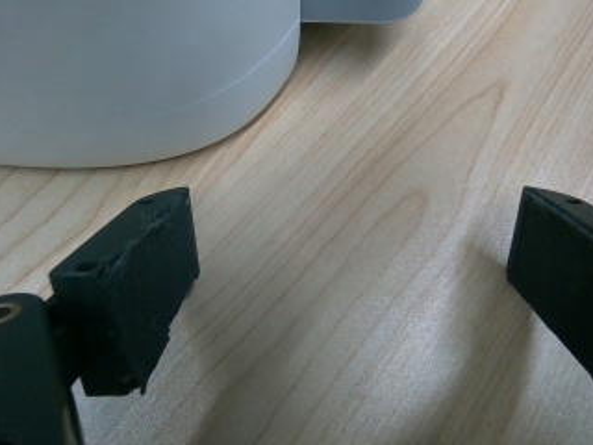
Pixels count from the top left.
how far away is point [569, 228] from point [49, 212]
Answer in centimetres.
Around 12.5 cm
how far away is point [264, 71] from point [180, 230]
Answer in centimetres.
Around 4.8 cm
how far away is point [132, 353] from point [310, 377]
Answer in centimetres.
Around 3.9 cm
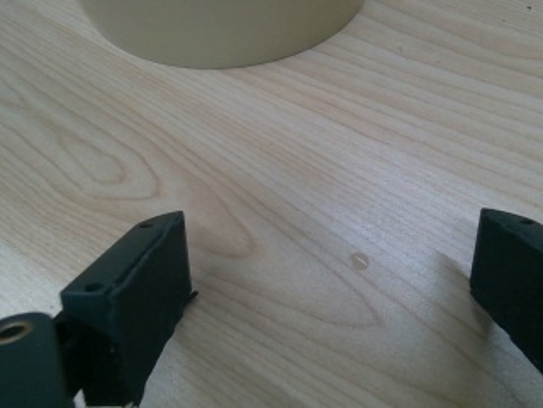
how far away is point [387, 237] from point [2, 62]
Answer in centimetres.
Around 16.4 cm
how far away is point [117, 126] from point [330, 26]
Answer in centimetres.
Around 9.1 cm
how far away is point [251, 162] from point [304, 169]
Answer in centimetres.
Around 1.8 cm
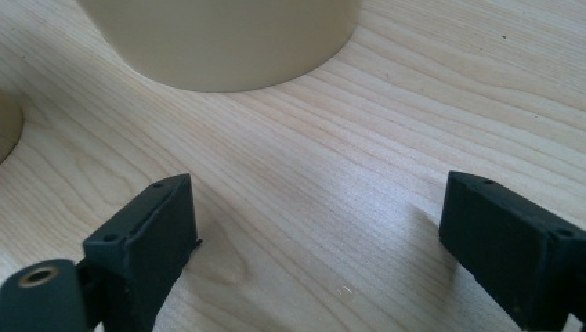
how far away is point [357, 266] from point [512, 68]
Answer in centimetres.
Around 12.0 cm
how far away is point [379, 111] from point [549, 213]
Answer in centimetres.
Around 7.3 cm
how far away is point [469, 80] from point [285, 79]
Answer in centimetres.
Around 8.3 cm
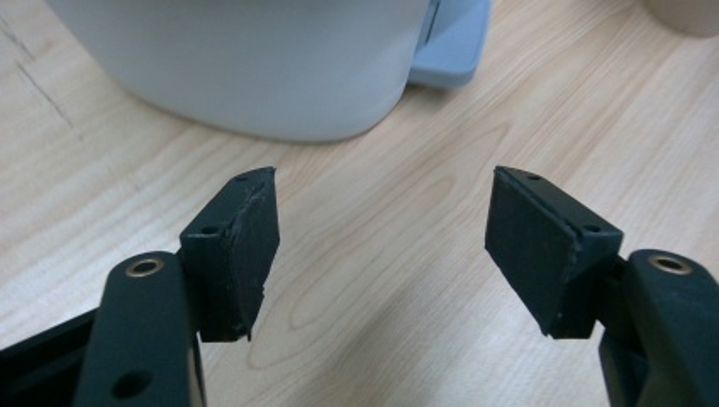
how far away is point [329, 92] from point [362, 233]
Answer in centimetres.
Around 6.6 cm
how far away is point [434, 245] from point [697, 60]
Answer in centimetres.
Around 22.1 cm
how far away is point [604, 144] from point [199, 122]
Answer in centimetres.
Around 22.1 cm
